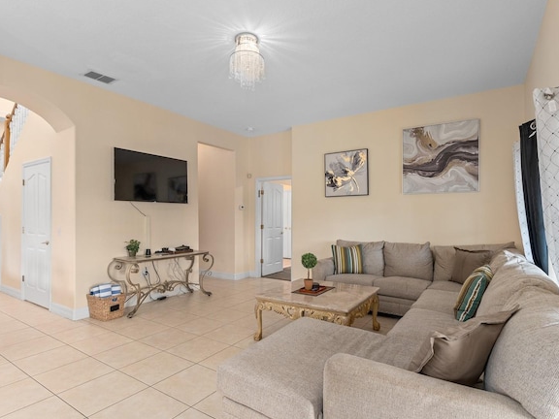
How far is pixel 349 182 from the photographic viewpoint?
503 centimetres

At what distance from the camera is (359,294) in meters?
3.02

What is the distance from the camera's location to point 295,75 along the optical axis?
3614 millimetres

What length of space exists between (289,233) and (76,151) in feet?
20.8

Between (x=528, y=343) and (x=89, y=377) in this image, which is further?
(x=89, y=377)

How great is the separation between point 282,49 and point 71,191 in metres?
2.96

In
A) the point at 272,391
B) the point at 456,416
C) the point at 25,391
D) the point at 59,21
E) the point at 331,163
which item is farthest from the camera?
the point at 331,163

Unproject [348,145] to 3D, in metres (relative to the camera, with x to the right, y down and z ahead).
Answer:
(1.12, -1.04, 5.07)

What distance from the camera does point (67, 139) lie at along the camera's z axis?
386 centimetres

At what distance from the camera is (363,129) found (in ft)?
16.2

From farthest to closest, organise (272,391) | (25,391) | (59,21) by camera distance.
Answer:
(59,21), (25,391), (272,391)

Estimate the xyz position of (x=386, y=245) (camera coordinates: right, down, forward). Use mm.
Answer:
(1516, 517, 4401)

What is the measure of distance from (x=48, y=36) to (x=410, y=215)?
4.63 meters

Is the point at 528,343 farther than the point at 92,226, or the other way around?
the point at 92,226

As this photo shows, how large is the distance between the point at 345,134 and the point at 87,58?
359cm

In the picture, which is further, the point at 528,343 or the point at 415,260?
the point at 415,260

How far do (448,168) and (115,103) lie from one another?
4.55 metres

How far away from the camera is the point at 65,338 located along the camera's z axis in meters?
3.17

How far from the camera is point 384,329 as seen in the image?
3371 millimetres

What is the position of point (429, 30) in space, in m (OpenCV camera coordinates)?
(1.30, -1.55, 2.76)

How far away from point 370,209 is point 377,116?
55.7 inches

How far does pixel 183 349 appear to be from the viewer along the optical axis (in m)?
2.89

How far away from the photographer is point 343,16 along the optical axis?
2.57m
